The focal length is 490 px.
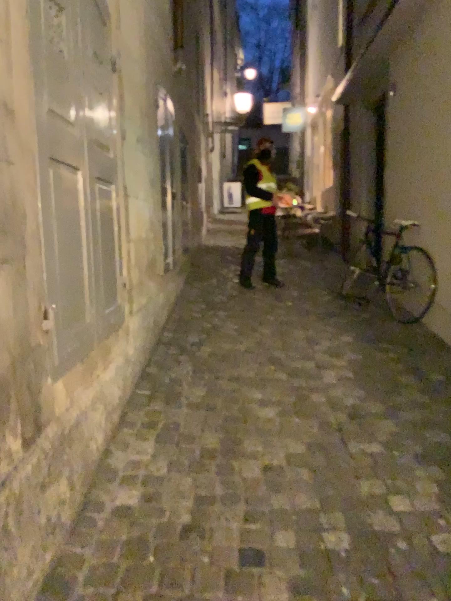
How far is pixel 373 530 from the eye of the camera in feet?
5.97

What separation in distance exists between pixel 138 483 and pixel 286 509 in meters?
0.61

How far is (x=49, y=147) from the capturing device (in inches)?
66.9

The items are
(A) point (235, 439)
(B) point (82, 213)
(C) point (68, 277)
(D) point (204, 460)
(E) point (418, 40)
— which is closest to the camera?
(C) point (68, 277)

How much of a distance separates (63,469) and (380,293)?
3912 mm

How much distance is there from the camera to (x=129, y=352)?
2.95 meters

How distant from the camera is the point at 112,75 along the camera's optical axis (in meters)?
2.62

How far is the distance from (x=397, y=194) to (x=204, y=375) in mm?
2655

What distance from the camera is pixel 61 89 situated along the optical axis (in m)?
1.81

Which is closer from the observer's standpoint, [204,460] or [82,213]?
[82,213]

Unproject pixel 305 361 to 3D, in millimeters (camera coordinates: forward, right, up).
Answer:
(3498, 571, -478)

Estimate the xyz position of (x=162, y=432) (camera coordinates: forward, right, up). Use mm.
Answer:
(2484, -313, -693)

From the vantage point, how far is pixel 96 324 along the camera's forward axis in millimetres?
2348

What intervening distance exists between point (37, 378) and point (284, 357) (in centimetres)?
228

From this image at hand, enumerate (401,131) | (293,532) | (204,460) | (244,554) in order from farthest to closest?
(401,131)
(204,460)
(293,532)
(244,554)

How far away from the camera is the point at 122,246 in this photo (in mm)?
2930

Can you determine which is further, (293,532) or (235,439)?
(235,439)

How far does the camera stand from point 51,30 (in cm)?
173

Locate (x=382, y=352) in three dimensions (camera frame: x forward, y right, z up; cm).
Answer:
(360, 115, -42)

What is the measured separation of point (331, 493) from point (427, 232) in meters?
2.77

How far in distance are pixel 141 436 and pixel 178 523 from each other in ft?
2.16

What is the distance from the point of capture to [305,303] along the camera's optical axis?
4992 mm

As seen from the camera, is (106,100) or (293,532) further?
(106,100)
